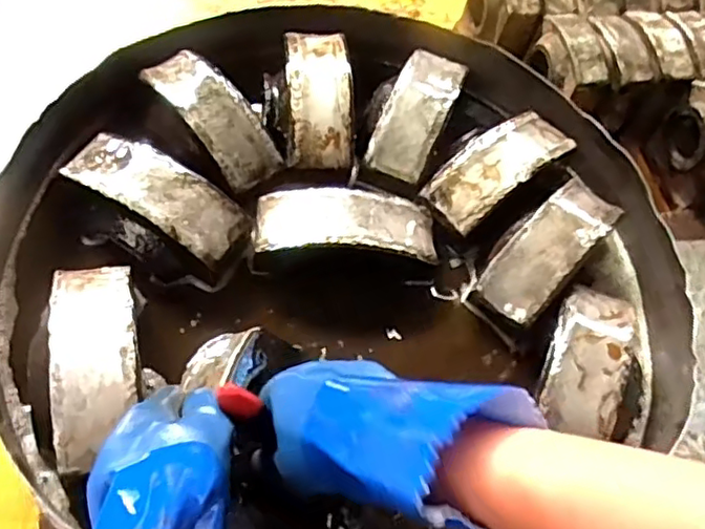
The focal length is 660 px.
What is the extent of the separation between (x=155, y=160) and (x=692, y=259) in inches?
33.54

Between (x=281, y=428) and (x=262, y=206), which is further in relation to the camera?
(x=262, y=206)

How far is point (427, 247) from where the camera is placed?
0.596 m

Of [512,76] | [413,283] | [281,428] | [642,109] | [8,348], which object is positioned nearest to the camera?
[281,428]

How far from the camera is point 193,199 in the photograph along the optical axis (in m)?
0.552

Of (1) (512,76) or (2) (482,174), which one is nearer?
(2) (482,174)

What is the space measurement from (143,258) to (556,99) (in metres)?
0.430

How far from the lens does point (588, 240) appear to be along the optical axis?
1.925ft

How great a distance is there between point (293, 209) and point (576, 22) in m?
0.777

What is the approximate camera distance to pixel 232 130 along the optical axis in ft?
1.943

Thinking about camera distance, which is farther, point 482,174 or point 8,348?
point 482,174

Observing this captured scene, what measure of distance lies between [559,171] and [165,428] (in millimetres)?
495

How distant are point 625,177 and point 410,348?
0.269 metres

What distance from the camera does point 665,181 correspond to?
1.149 metres

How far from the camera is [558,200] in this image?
0.620 meters

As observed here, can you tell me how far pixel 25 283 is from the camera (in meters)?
0.550

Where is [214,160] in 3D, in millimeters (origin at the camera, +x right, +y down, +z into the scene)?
(-123, -93, 583)

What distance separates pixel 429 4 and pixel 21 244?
1070mm

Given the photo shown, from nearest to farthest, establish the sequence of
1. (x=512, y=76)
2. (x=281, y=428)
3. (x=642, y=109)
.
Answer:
(x=281, y=428) → (x=512, y=76) → (x=642, y=109)

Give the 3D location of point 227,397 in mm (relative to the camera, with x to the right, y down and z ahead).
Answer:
(-79, 84, 415)

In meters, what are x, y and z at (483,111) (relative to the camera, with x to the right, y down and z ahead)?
(0.149, -0.175, 0.766)

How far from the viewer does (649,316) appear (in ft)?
2.020

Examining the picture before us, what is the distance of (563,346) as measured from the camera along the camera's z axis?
52.9 cm
